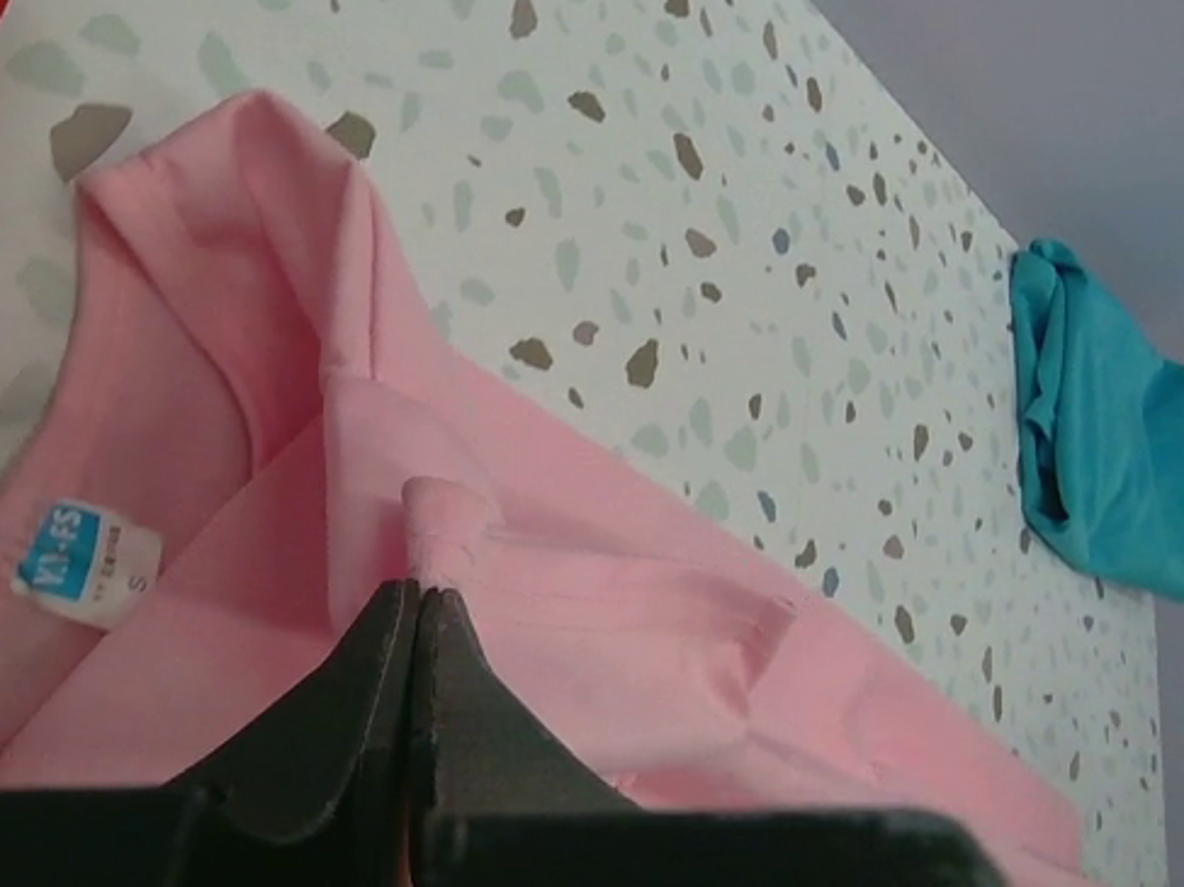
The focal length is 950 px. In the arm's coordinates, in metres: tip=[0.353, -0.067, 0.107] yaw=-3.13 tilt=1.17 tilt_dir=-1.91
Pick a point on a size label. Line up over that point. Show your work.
Size label: at (93, 562)
Where the gripper would land: (191, 617)
Error right in the picture ~ -0.019 m
Error up in the picture ~ 0.012 m
Picture right, in the arm's axes = (cos(yaw), sin(yaw)) = (cos(-3.13), sin(-3.13)) = (-1.000, -0.012)
Picture up, in the arm's axes = (-sin(yaw), cos(yaw)) = (0.012, -1.000)
Move = error right * picture right + error up * picture up = -0.019 * (-1.000, -0.012) + 0.012 * (0.012, -1.000) = (0.019, -0.012) m
Goal = tip + move = (0.353, -0.067) + (0.019, -0.012) = (0.372, -0.079) m
Length of the move = sqrt(0.019**2 + (-0.012)**2) = 0.022 m
Lined up to begin with (within 0.02 m)? 0.022 >= 0.02, so no
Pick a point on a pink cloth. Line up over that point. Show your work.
Pink cloth: at (266, 404)
Where the gripper would land: (191, 617)
Error right in the picture ~ 0.017 m
Error up in the picture ~ 0.053 m
Picture right, in the arm's axes = (cos(yaw), sin(yaw)) = (cos(-3.13), sin(-3.13)) = (-1.000, -0.012)
Picture up, in the arm's axes = (-sin(yaw), cos(yaw)) = (0.012, -1.000)
Move = error right * picture right + error up * picture up = 0.017 * (-1.000, -0.012) + 0.053 * (0.012, -1.000) = (-0.016, -0.053) m
Goal = tip + move = (0.353, -0.067) + (-0.016, -0.053) = (0.337, -0.120) m
Length of the move = sqrt((-0.016)**2 + (-0.053)**2) = 0.055 m
Lined up to begin with (within 0.02 m)? 0.055 >= 0.02, so no
